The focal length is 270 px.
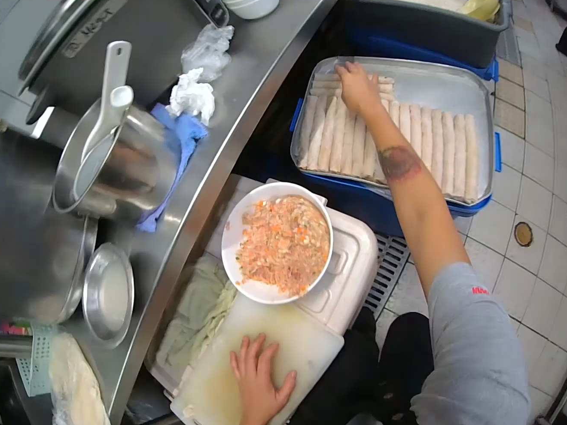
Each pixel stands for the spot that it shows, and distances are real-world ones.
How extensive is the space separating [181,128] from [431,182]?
0.376 m

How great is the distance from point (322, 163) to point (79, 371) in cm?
66.3

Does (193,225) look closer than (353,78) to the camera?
Yes

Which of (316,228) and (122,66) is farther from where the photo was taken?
(316,228)

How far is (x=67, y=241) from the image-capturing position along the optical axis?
373 mm

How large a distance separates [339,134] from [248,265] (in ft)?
1.141

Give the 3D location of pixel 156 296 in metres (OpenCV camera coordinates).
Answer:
(-0.175, 0.115, 0.325)

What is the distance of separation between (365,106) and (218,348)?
53.2cm

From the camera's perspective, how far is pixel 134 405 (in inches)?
32.37

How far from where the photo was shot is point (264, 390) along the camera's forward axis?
35.7 centimetres

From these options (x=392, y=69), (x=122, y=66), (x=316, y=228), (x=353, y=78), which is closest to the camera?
(x=122, y=66)

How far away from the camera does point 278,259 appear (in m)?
0.437

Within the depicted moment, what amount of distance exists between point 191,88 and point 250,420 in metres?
0.536

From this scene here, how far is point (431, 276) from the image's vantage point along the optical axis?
26.7cm

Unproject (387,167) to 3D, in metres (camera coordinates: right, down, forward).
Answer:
(0.163, -0.073, 0.392)

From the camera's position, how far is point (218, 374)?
1.426 ft

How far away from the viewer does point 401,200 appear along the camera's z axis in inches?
13.98

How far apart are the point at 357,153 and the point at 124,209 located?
0.456 metres

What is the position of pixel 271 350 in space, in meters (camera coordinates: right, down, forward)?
(-0.017, 0.226, 0.397)

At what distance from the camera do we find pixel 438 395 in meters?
0.144

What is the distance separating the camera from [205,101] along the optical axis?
1.172 feet

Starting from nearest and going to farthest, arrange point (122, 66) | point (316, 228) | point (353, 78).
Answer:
1. point (122, 66)
2. point (316, 228)
3. point (353, 78)

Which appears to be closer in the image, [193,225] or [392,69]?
[193,225]
